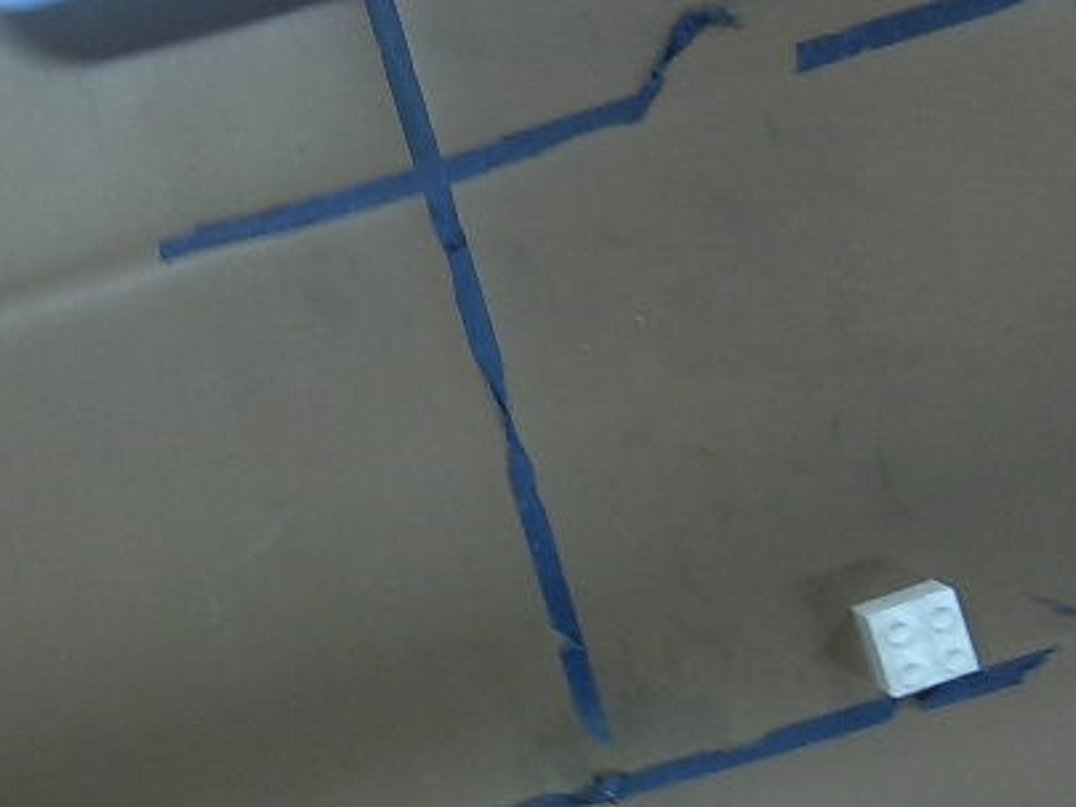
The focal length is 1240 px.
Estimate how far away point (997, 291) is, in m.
0.45
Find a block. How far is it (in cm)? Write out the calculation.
Position in the image: (914, 629)
Edge pixels: (867, 655), (965, 622)
Span in the image = sqrt((965 - 867)**2 + (655 - 622)**2) = 103 px
Real span ~ 3.6 cm
Depth = focal length * real span / span in the image = 1240 * 3.6 / 103 = 43.3 cm
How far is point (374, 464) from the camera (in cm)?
45.6
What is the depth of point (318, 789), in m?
0.47
